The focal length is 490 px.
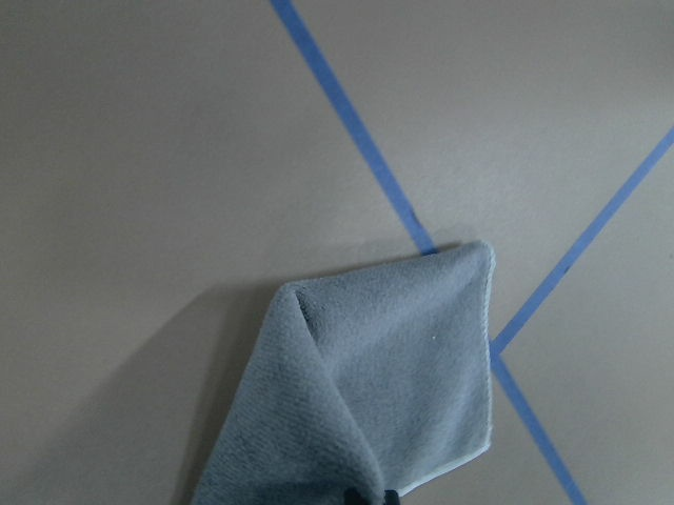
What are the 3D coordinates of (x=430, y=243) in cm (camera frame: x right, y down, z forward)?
(5.4, -0.6, 28.3)

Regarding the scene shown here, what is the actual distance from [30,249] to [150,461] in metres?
0.10

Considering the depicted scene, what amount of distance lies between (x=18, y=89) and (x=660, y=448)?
0.49m

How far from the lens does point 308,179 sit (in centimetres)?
24.8

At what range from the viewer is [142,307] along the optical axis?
0.691 feet

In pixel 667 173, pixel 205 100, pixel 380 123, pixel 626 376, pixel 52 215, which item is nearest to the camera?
pixel 52 215

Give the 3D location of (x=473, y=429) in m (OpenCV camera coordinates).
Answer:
(0.082, 0.105, 0.292)

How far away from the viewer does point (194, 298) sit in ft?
0.72

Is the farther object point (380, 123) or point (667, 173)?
point (667, 173)

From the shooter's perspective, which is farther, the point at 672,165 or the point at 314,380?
the point at 672,165

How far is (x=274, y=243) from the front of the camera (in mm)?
239

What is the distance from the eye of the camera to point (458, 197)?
293 mm

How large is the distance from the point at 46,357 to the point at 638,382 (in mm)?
400

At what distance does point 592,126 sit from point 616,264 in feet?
0.34

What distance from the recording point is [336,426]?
197 millimetres

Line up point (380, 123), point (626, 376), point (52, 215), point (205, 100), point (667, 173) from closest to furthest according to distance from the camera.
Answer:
1. point (52, 215)
2. point (205, 100)
3. point (380, 123)
4. point (626, 376)
5. point (667, 173)

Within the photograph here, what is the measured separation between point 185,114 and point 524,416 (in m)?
0.27

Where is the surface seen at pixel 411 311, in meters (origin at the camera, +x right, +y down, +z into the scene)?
(0.041, 0.032, 0.270)

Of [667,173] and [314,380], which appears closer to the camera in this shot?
[314,380]

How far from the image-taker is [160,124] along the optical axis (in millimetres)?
215

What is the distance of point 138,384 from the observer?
0.687 feet

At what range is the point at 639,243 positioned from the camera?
379mm

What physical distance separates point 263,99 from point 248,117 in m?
0.01
